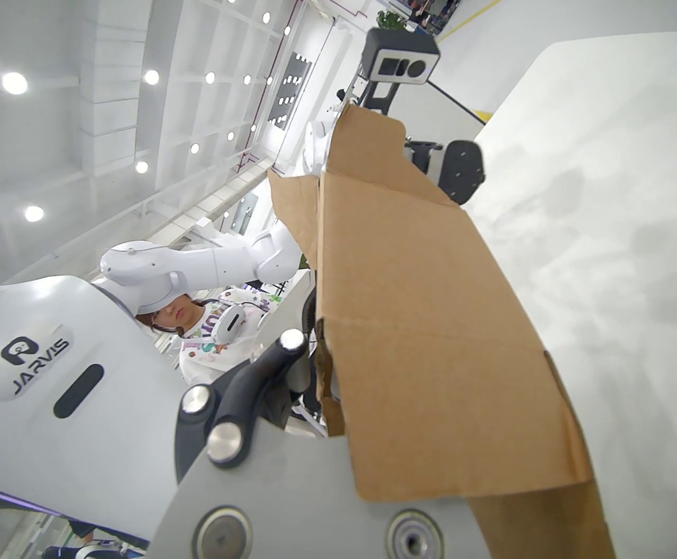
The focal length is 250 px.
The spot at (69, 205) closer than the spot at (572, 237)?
No
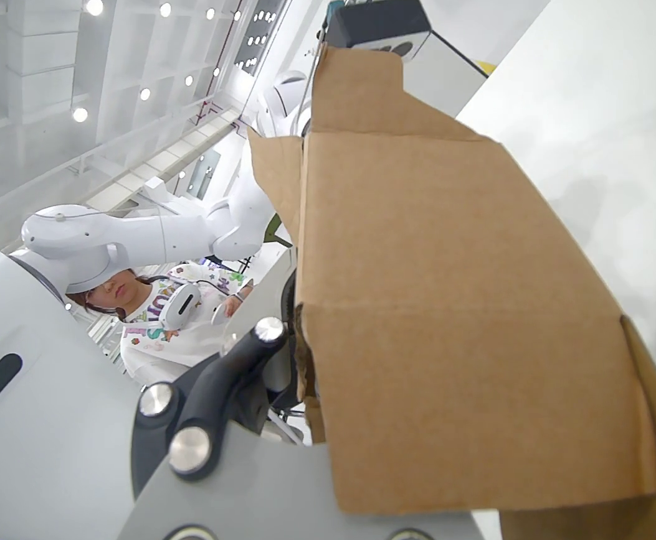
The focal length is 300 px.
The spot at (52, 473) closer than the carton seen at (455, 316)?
No
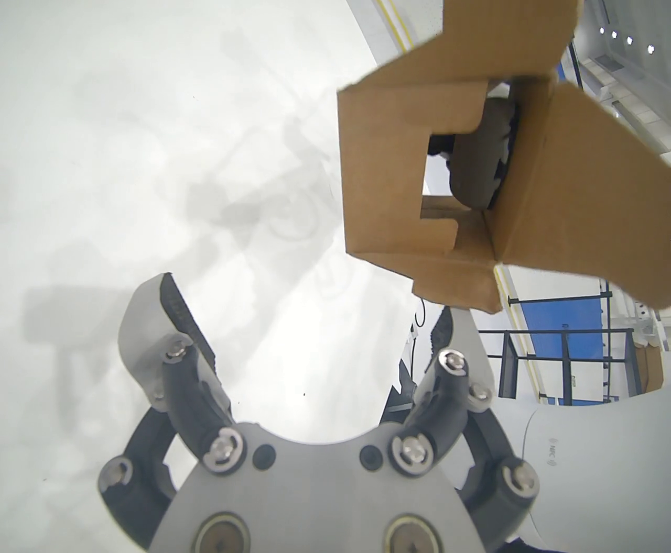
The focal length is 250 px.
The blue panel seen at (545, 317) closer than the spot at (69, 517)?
No
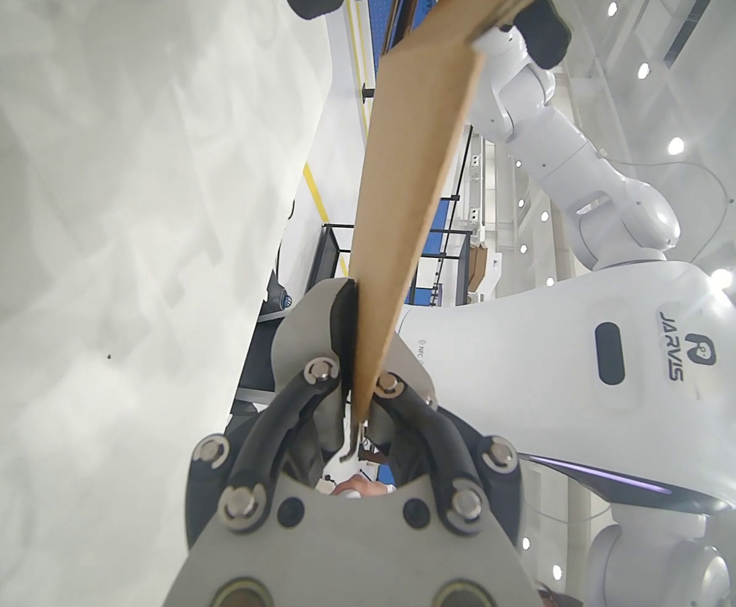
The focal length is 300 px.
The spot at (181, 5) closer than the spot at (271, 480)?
No
